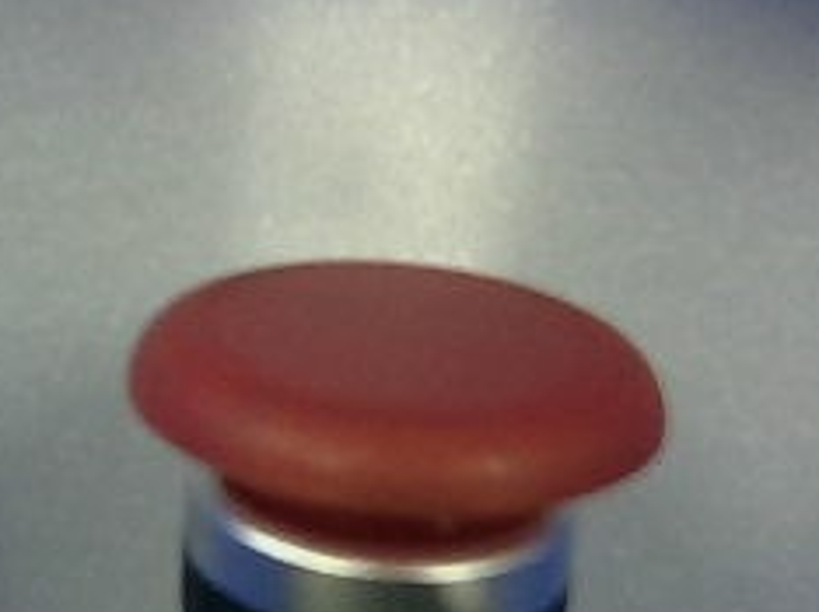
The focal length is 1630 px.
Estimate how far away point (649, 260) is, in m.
0.174
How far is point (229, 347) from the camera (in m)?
0.140
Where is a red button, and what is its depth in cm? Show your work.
Pixel: (365, 400)
Edge pixels: (138, 402), (659, 402)
Size in the image = 659 − 138 = 521 px
Real size ≈ 4.5 cm
Distance = focal length × real size ÷ size in the image = 1630 × 4.5 ÷ 521 = 14.1 cm
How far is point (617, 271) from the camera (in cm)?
17.4
